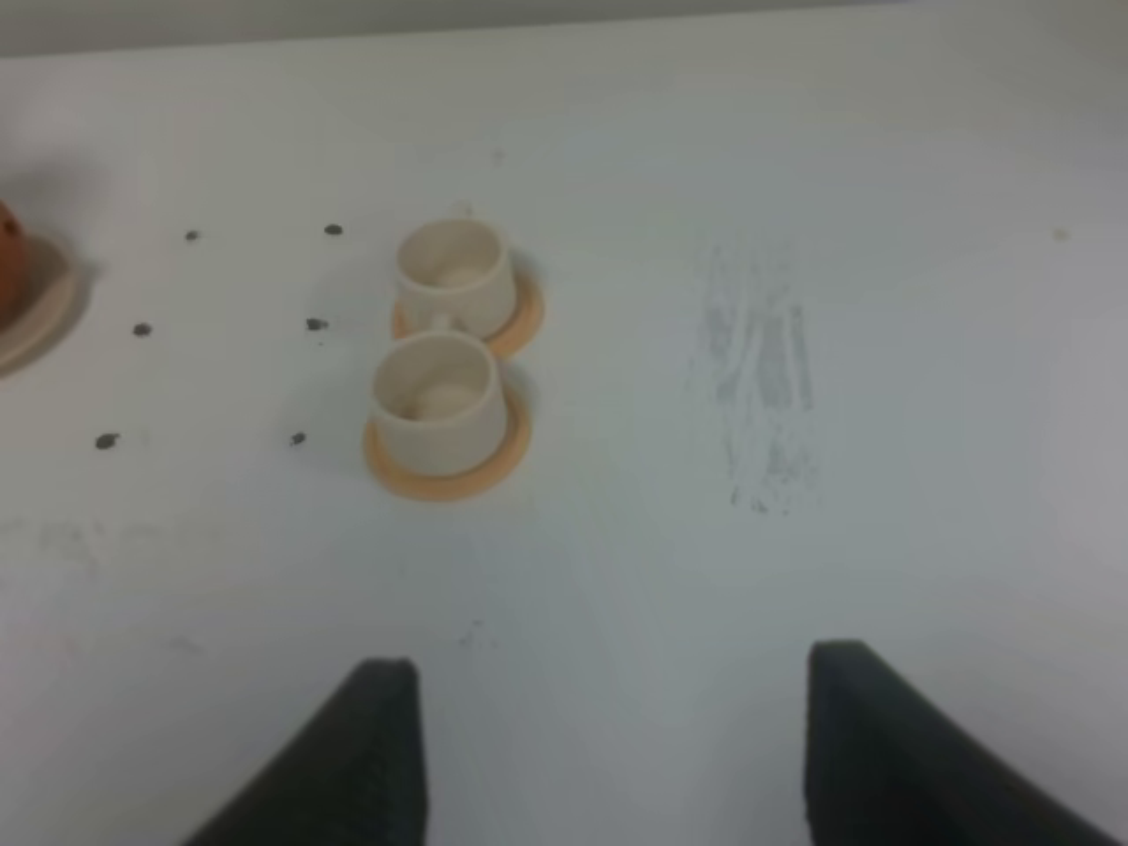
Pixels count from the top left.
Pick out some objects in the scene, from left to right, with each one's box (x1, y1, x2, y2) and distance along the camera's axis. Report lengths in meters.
- beige plate: [0, 234, 81, 374], 0.536 m
- round orange coaster: [363, 384, 531, 502], 0.453 m
- beige cup: [370, 330, 508, 476], 0.469 m
- round orange coaster: [391, 273, 545, 360], 0.511 m
- beige cup: [397, 219, 518, 338], 0.514 m

